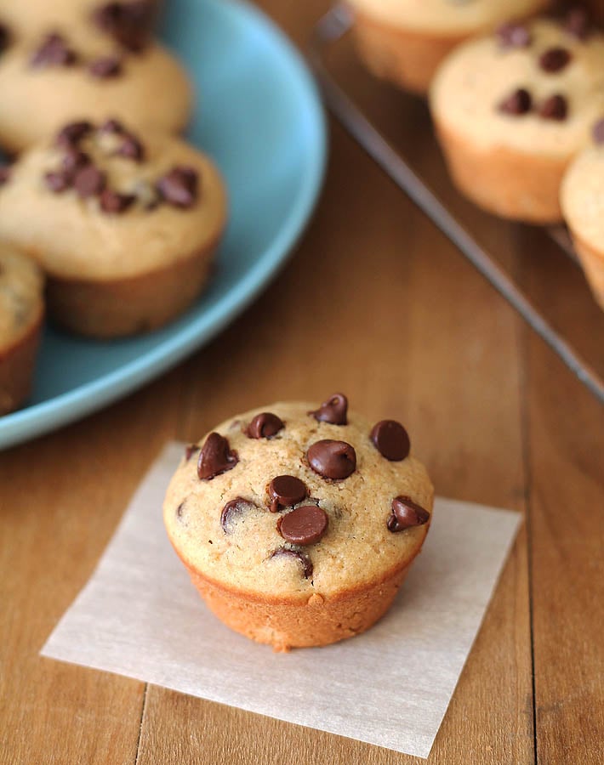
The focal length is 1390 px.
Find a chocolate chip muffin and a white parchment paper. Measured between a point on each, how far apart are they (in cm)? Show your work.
Chocolate chip muffin: at (299, 521), depth ≈ 24.9 cm
White parchment paper: at (259, 678), depth ≈ 26.2 cm
Difference across the image ≈ 3.2 cm
Depth difference = 26.2 - 24.9 = 1.3 cm
Straight-line distance = √(difference across the image² + depth difference²) = √(3.2² + 1.3²) = 3.5 cm
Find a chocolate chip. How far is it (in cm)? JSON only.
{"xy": [304, 524], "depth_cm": 24.9}
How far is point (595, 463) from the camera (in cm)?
30.5
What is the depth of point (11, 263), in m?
0.308
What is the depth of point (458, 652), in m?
0.266
